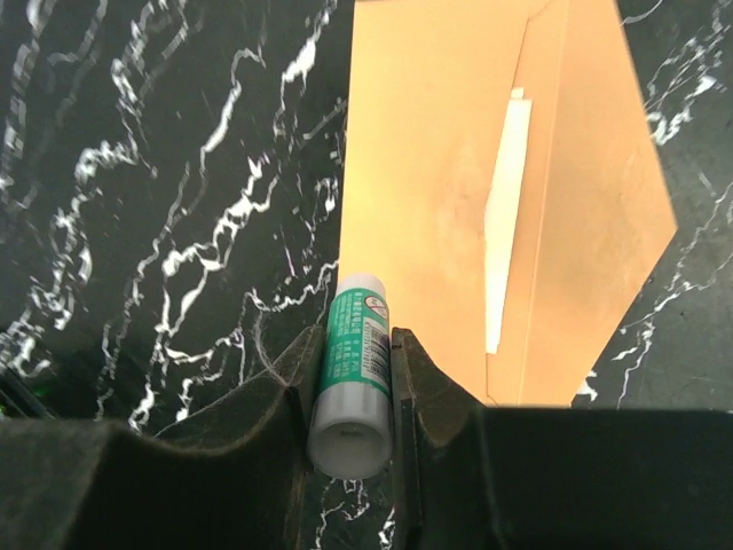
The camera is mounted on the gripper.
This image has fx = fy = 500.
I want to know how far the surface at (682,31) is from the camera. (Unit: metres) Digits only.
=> 0.213
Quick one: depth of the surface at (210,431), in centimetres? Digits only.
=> 7.3
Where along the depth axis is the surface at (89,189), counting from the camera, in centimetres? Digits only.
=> 37.7
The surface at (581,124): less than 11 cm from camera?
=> No
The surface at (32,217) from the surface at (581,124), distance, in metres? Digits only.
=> 0.413
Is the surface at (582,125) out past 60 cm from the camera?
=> No
